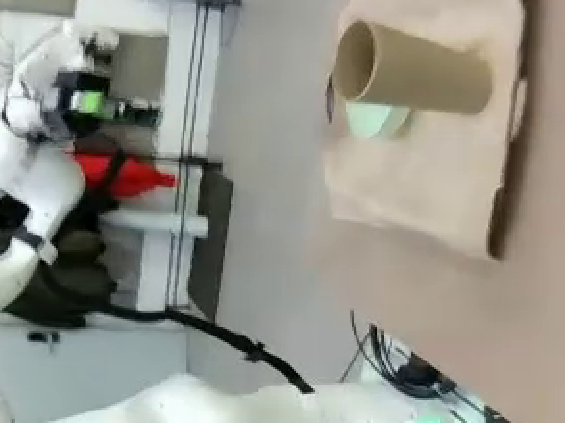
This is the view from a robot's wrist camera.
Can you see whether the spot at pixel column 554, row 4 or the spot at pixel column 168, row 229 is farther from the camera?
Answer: the spot at pixel column 168, row 229
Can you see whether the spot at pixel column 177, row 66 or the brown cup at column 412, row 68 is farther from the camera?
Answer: the spot at pixel column 177, row 66
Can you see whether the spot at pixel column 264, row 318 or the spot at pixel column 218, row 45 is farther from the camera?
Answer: the spot at pixel column 218, row 45
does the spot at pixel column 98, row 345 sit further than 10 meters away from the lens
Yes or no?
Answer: no
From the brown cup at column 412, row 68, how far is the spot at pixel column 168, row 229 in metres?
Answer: 3.86 meters
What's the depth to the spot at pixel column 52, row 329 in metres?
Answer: 4.24 meters
